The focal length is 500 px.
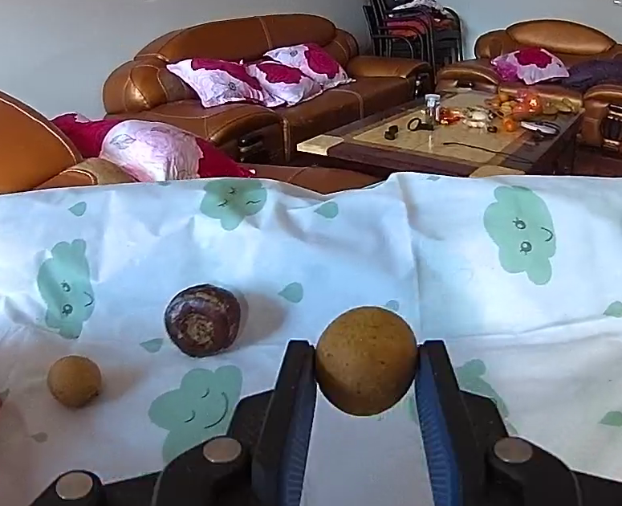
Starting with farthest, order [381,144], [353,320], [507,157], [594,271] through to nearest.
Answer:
[381,144]
[507,157]
[594,271]
[353,320]

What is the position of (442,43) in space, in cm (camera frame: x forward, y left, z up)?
(368.7, -105.7, 171.5)

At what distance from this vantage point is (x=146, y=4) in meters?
2.499

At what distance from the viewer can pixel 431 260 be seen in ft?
0.871

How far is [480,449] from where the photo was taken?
0.077 metres

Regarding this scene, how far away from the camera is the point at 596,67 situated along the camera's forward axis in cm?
281.2

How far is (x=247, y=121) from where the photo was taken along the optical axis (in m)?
2.100

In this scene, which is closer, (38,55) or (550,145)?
(550,145)

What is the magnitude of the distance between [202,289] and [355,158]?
1.354 m

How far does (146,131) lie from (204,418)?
1.282m

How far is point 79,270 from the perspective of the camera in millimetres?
290

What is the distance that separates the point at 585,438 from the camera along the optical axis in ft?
0.605

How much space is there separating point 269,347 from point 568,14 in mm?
4209

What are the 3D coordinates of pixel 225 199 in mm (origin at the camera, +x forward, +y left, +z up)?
(298, 52, 32)

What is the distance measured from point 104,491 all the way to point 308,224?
22.0cm

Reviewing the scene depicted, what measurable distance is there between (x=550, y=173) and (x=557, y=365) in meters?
1.706

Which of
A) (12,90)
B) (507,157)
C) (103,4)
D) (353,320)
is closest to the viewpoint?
(353,320)

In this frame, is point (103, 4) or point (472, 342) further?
point (103, 4)

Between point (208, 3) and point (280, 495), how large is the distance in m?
3.279

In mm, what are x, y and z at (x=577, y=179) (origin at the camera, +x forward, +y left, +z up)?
(290, -175, 48)

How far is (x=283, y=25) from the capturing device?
10.166 ft

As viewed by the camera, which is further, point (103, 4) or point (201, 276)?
point (103, 4)

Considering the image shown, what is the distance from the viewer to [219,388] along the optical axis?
0.240 m
